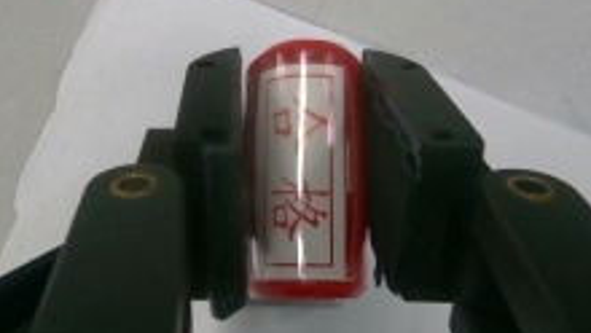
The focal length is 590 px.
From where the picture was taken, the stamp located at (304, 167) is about 0.103 meters away.
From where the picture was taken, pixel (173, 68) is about 0.154 meters away.
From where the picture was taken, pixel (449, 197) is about 0.086 meters away.
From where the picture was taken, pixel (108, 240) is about 0.068 meters away.
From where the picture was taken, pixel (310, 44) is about 0.109 meters away.
